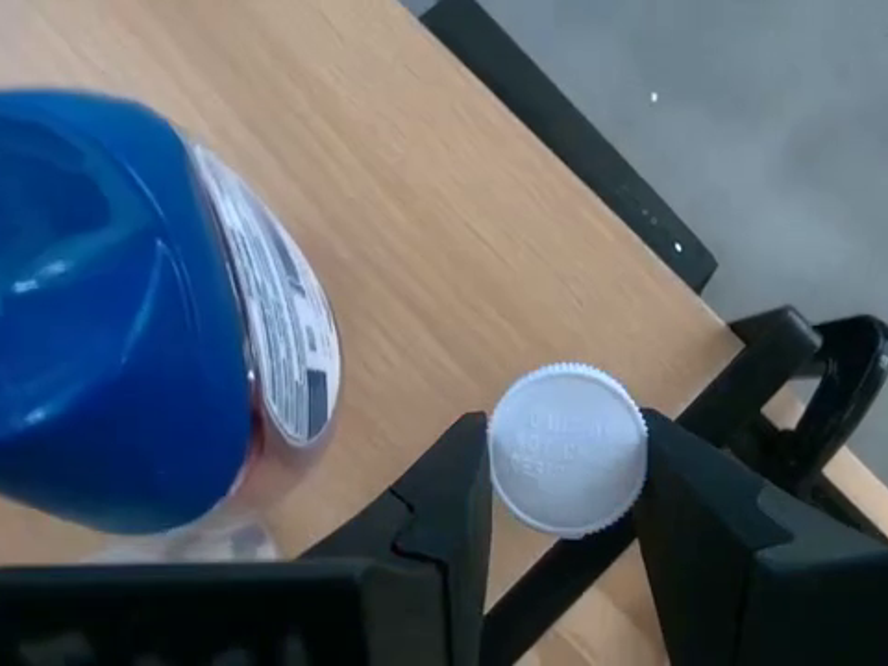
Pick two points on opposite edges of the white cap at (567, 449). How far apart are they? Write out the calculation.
Actual size ~ 2.7 cm
Edges: (567, 363), (567, 537)
Size in the image = 537 - 363 = 174 px
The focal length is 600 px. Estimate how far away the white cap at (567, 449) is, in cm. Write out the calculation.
Distance = focal length * actual size / size in the image = 600 * 2.7 / 174 = 9.3 cm
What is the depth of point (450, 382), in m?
0.160
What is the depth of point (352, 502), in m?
0.156
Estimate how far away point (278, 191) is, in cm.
16.4
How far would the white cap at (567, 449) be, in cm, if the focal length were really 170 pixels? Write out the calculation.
Distance = focal length * actual size / size in the image = 170 * 2.7 / 174 = 2.6 cm
